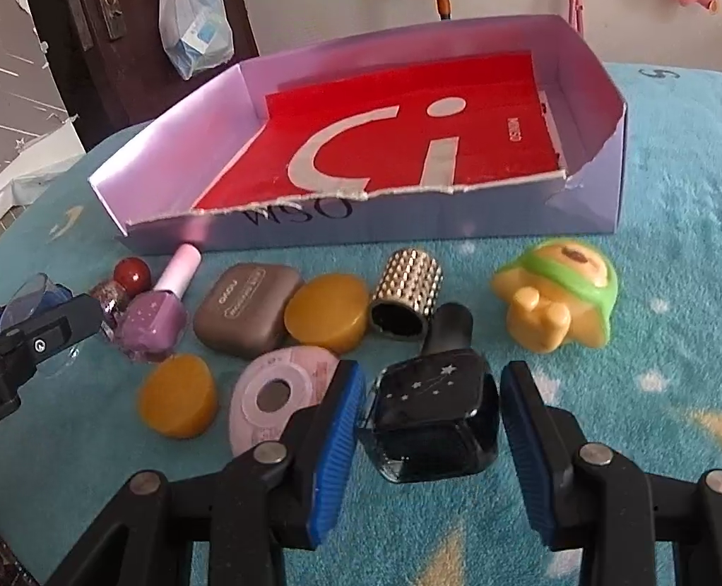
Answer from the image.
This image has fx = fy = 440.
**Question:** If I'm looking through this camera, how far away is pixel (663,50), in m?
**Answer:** 0.890 metres

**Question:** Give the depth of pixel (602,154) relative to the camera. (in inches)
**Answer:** 6.0 inches

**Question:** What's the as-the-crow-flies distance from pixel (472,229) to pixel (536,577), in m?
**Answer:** 0.153 metres

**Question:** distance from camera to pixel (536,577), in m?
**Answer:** 0.097 metres

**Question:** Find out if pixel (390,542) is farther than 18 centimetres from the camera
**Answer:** no

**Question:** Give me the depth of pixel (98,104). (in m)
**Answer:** 0.698 metres

